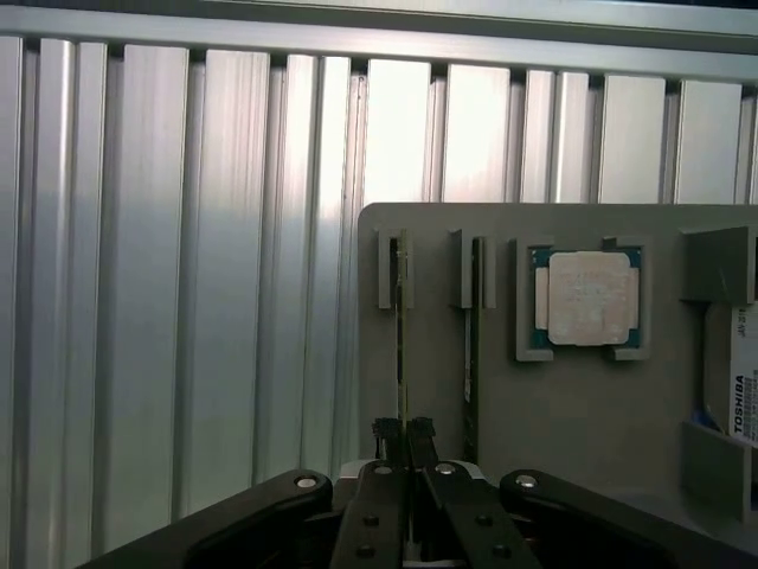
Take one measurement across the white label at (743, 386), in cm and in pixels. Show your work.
Physical span ≈ 5.7 cm
Endpoints: (743, 308), (743, 440)
Span in the image = 440 - 308 = 132 px
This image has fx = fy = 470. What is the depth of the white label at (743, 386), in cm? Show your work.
Depth = focal length * physical span / span in the image = 470 * 5.7 / 132 = 20.3 cm
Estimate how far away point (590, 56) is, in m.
0.233
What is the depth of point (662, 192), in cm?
23.6
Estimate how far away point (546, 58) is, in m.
0.233
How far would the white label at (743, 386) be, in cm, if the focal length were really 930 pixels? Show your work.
Depth = focal length * physical span / span in the image = 930 * 5.7 / 132 = 40.2 cm
